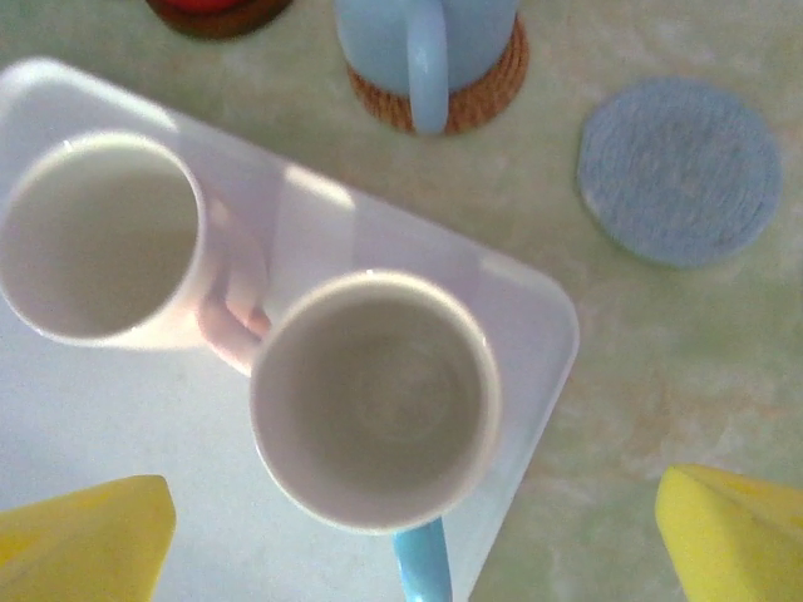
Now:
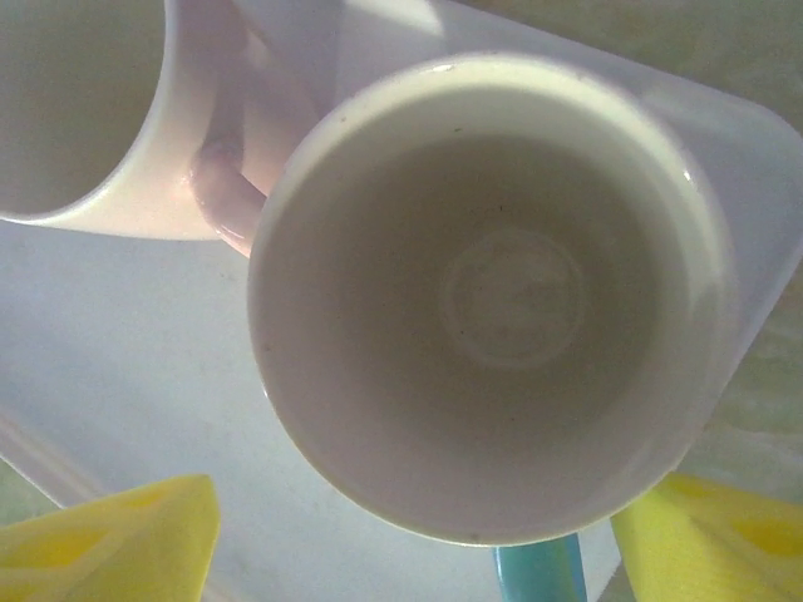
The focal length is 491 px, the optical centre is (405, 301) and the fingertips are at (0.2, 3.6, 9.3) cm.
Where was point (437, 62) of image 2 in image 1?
[363, 270]
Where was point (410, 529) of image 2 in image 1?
[344, 527]
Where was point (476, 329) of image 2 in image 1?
[377, 413]
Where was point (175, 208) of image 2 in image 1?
[180, 331]
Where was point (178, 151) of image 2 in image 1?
[195, 298]
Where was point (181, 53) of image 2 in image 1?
[207, 243]
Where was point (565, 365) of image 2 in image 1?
[437, 437]
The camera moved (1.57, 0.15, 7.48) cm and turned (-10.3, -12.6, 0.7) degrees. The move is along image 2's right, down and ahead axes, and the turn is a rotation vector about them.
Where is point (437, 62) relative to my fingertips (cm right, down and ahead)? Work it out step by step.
Match in image 1: (363, 270)
Lens distortion: small
Corrected for the turn = (363, 270) rotated by (10.3, 12.6, -0.7) degrees = (471, 178)
Shift in y = 178 - 62 = 116 px
Pixels from centre = 178 - 301 = -123 px
Depth = (focal length · move down - pixels from centre · move ahead) / shift = (491 · 0.15 - (-123) · 7.48) / 116 = (73.65 - (-920.04)) / 116 = 993.69 / 116 = 8.6 cm
Right of the camera = (x - centre x) · depth / focal length = (437 - 405) · 8.6 / 491 = 0.6 cm
Down from the camera = (y - centre y) · depth / focal length = (62 - 301) · 8.6 / 491 = -4.2 cm
From the fingertips = (right, down, depth) - fingertips = (0.6, -4.2, 8.6) - (0.2, 3.6, 9.3) = (0.4, -7.8, -0.7) cm
Is that point where the fingertips would close? no
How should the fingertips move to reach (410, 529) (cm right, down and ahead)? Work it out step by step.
Match in image 1: (344, 527)
Lens distortion: small
Corrected for the turn = (344, 527) rotated by (10.3, 12.6, -0.7) degrees = (455, 427)
Shift in y = 427 - 529 = -102 px
Pixels from centre = 427 - 301 = 126 px
Depth = (focal length · move down - pixels from centre · move ahead) / shift = (491 · 0.15 - 126 · 7.48) / (-102) = (73.65 - 942.48) / (-102) = -868.83 / (-102) = 8.5 cm
Right of the camera = (x - centre x) · depth / focal length = (410 - 405) · 8.5 / 491 = 0.1 cm
Down from the camera = (y - centre y) · depth / focal length = (529 - 301) · 8.5 / 491 = 3.9 cm
From the fingertips = (right, down, depth) - fingertips = (0.1, 3.9, 8.5) - (0.2, 3.6, 9.3) = (-0.1, 0.3, -0.8) cm
Is that point where the fingertips would close? yes
